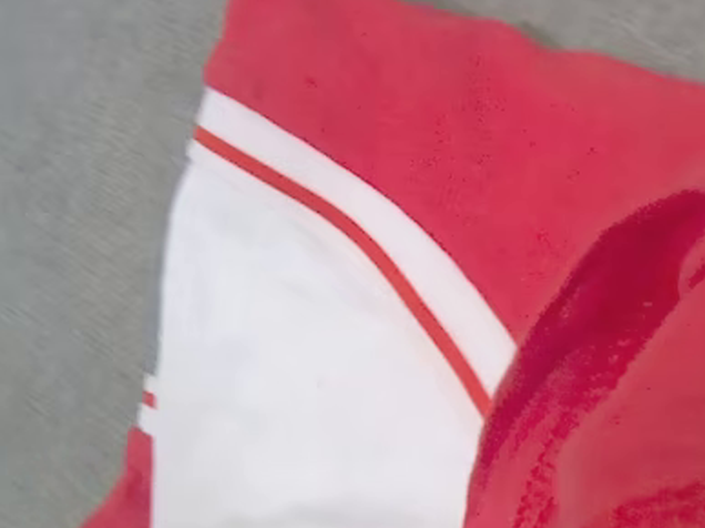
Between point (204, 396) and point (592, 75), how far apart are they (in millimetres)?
131

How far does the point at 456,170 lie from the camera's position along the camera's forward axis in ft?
0.704

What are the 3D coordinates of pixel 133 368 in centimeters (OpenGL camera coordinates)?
(-6.4, -3.3, -29.8)

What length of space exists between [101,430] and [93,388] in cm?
1.4

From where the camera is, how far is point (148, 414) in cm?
28.2

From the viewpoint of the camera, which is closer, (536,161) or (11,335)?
(536,161)

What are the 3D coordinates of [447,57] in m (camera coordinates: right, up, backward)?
(0.023, 0.048, -0.224)

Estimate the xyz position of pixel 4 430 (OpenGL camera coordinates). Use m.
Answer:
(-0.114, -0.058, -0.338)

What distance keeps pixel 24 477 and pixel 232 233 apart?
0.430ft

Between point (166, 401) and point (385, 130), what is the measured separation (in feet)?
0.319

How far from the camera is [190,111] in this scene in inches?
11.96

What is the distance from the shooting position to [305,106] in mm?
247

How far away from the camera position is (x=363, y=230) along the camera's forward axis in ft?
0.750

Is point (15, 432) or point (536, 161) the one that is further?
point (15, 432)

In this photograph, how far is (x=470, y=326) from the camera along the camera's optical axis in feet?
0.671

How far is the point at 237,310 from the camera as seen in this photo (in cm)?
25.0

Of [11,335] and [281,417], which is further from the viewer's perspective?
[11,335]

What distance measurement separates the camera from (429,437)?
208 millimetres

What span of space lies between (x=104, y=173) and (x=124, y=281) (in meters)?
0.038

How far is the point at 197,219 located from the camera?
264 millimetres

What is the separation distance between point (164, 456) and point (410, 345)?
88 mm
